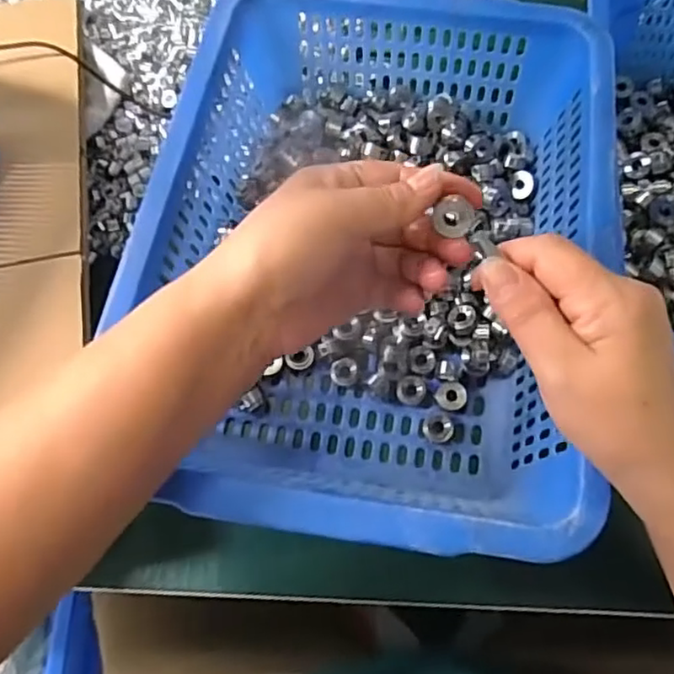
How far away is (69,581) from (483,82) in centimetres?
41.0

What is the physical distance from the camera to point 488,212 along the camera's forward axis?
435 millimetres

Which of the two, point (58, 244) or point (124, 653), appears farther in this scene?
point (124, 653)

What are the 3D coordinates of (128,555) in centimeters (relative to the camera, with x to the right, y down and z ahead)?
(-12.9, 13.6, 41.4)

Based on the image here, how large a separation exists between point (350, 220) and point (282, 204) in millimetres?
32

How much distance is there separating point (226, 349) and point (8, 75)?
1.098ft

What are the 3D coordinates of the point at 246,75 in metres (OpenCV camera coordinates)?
(-0.065, -0.191, 0.453)

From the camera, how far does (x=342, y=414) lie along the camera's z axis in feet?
1.434

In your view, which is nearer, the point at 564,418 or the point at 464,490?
the point at 564,418

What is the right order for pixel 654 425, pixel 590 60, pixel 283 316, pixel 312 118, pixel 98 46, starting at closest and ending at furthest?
pixel 654 425 → pixel 283 316 → pixel 590 60 → pixel 312 118 → pixel 98 46

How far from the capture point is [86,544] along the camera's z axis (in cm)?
27.9

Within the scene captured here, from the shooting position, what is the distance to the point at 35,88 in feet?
1.548

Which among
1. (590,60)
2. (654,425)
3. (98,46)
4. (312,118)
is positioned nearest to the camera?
(654,425)

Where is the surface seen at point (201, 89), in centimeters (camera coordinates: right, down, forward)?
(-8.5, -15.8, 40.0)

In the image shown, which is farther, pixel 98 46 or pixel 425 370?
pixel 98 46

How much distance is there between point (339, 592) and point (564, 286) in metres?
0.239

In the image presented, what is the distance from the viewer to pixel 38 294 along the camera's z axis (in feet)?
1.339

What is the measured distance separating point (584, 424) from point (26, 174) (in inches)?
15.83

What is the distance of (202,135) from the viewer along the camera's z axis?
1.349ft

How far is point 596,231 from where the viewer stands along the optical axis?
352 millimetres

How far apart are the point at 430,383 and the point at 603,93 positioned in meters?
0.219

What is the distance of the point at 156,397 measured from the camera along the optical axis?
0.273m

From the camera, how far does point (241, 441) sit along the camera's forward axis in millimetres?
432
